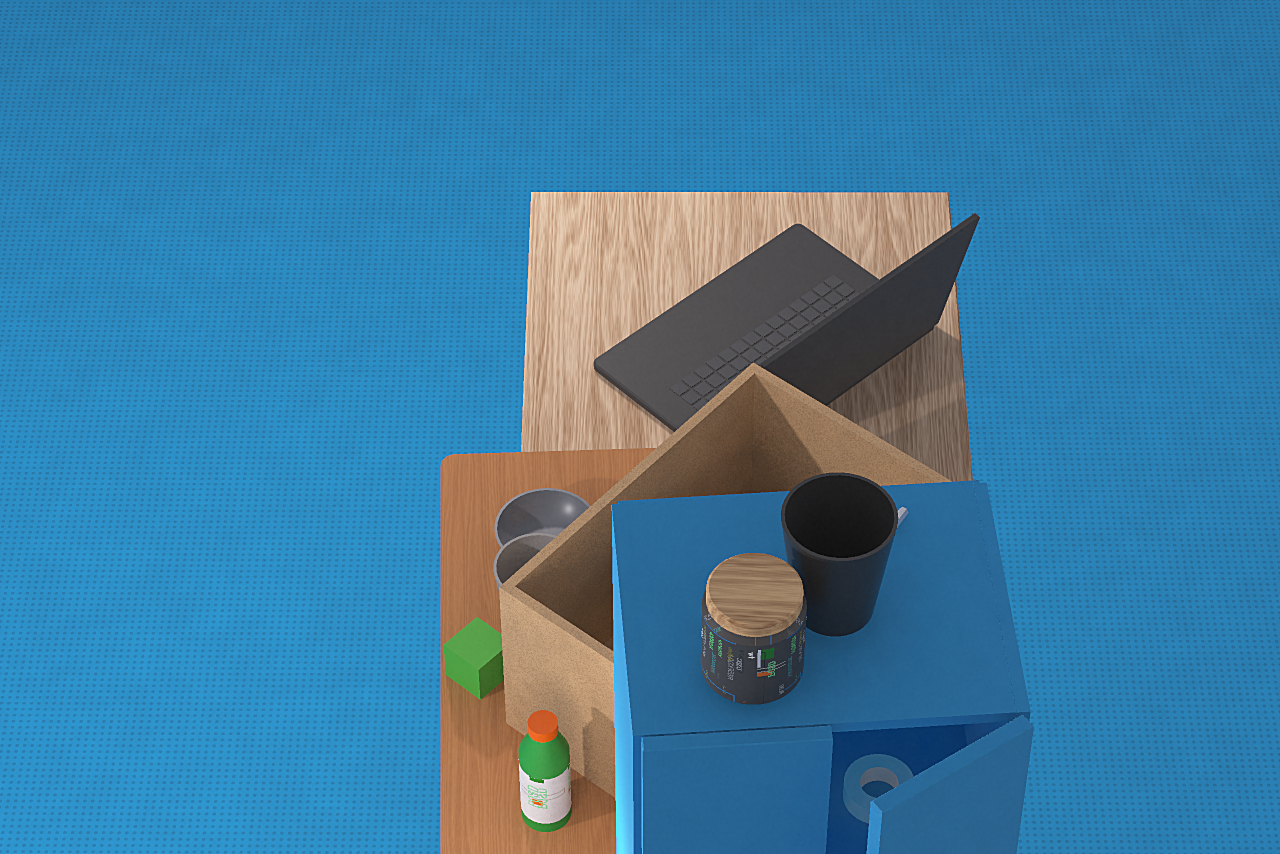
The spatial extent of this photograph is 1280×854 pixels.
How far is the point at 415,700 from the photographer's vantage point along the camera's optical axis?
4.608m

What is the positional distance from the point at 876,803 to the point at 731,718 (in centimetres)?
13.4

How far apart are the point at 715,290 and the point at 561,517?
385 millimetres

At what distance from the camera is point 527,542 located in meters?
3.509

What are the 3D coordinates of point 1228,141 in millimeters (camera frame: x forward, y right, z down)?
(5367, 944, -458)

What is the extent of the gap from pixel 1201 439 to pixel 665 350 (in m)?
1.380

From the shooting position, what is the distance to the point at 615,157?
5.346m

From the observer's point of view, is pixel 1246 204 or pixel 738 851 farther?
pixel 1246 204

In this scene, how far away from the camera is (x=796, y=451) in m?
3.534

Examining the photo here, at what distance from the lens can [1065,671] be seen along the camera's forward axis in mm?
4639

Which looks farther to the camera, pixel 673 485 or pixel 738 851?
pixel 673 485

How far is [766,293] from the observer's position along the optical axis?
3873 millimetres

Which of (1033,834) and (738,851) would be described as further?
(1033,834)

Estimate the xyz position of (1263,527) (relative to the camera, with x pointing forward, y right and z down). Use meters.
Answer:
(4.816, 0.897, 0.145)

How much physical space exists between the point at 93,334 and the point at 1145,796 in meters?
1.740

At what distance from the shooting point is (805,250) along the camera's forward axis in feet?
12.862

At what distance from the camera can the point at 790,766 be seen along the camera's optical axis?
8.414 feet
